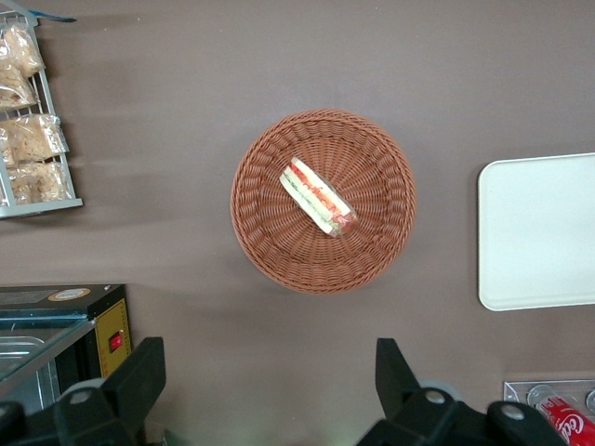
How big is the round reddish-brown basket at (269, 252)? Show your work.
Physical size ≈ 29.3 cm
Opposite edges: (257, 267), (389, 136)
Size in the image = sqrt((389 - 257)^2 + (267 - 136)^2) = 186 px
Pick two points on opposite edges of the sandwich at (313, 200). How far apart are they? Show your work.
Physical size ≈ 5.4 cm
Opposite edges: (303, 210), (330, 185)
Size in the image = sqrt((330 - 303)^2 + (210 - 185)^2) = 37 px
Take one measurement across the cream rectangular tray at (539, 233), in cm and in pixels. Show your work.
Physical size ≈ 26.6 cm
Opposite edges: (536, 158), (536, 308)
Size in the image = 308 - 158 = 150 px
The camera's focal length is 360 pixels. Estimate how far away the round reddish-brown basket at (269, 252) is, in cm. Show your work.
Depth = focal length * physical size / size in the image = 360 * 29.3 / 186 = 56.7 cm
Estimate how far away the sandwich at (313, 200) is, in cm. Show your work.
Depth = focal length * physical size / size in the image = 360 * 5.4 / 37 = 52.5 cm
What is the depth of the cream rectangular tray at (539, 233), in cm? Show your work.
Depth = focal length * physical size / size in the image = 360 * 26.6 / 150 = 63.8 cm
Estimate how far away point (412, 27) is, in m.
0.58
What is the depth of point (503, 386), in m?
0.67
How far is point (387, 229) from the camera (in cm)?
60.3
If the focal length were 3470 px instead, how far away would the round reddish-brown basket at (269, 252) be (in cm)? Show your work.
Depth = focal length * physical size / size in the image = 3470 * 29.3 / 186 = 546.6 cm
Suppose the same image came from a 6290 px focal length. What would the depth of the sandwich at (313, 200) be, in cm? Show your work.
Depth = focal length * physical size / size in the image = 6290 * 5.4 / 37 = 918.0 cm
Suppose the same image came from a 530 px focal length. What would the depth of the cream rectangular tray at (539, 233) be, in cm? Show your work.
Depth = focal length * physical size / size in the image = 530 * 26.6 / 150 = 94.0 cm
